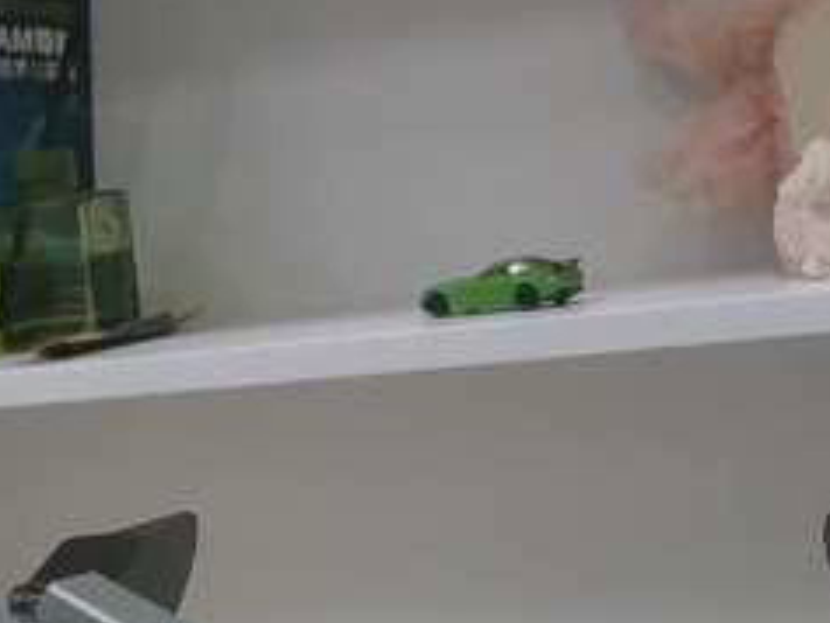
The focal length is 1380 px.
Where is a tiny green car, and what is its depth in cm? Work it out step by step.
Position in the image: (520, 285)
Edges: (424, 291), (581, 278)
Span in the image = sqrt((581 - 424)^2 + (291 - 278)^2) = 158 px
Actual span ≈ 7.8 cm
Distance from the camera = focal length * actual span / span in the image = 1380 * 7.8 / 158 = 68.1 cm
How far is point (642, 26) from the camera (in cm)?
78.8
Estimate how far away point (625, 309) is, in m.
0.595
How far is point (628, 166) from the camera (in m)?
0.826
